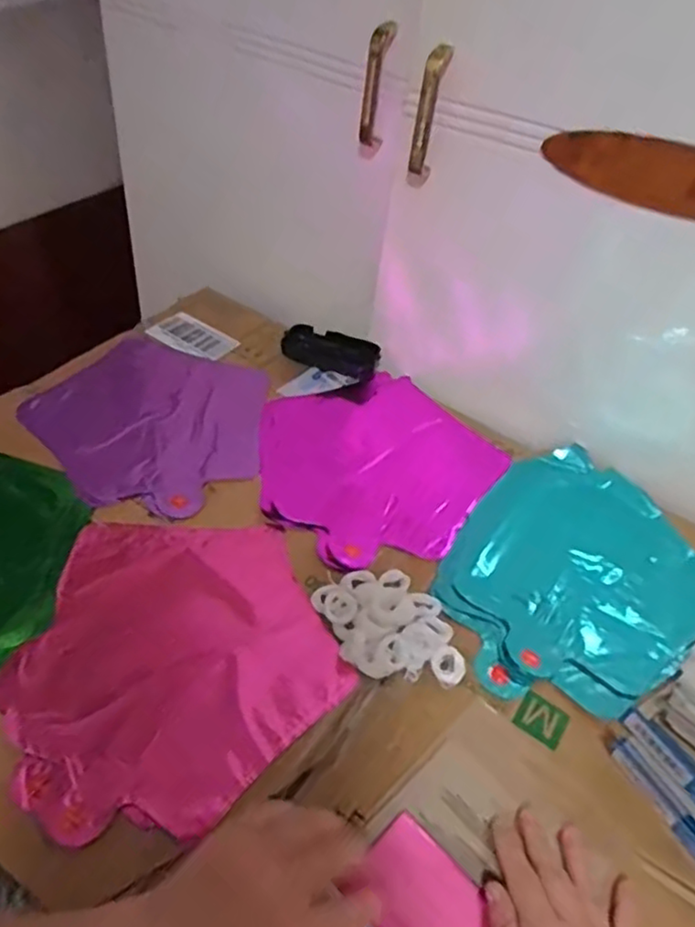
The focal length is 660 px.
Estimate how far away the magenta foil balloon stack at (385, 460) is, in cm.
65.7
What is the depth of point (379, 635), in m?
0.493
